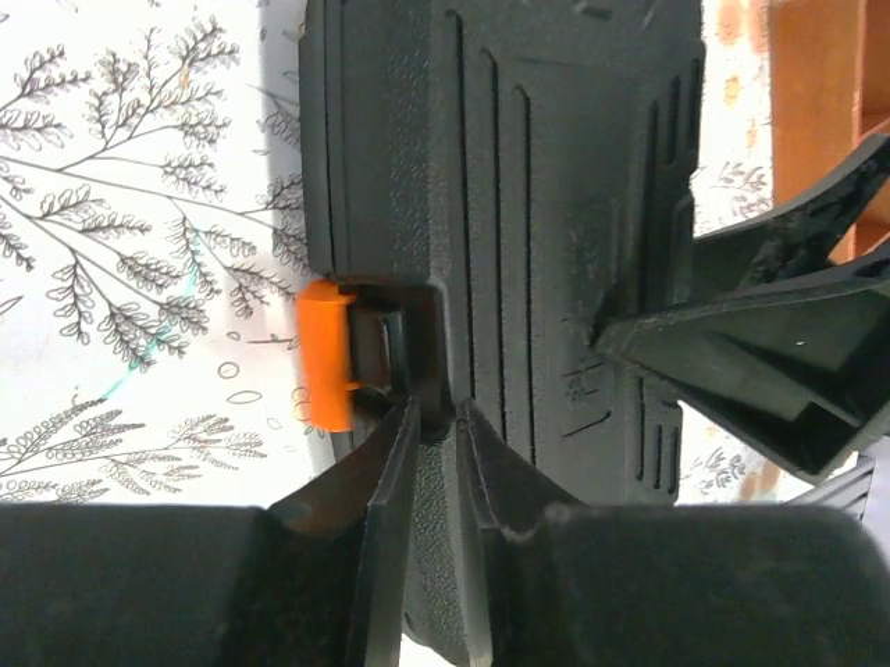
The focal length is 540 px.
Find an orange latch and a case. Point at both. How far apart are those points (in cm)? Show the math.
Orange latch: pixel (326, 353), depth ≈ 17.0 cm
Case: pixel (556, 207), depth ≈ 16.5 cm
Gap across the image ≈ 8.4 cm
Depth gap = 17.0 - 16.5 = 0.5 cm
Total distance = √(gap across the image² + depth gap²) = √(8.4² + 0.5²) = 8.4 cm
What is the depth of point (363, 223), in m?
0.148
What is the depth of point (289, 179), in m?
0.179
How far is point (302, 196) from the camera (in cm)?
18.3
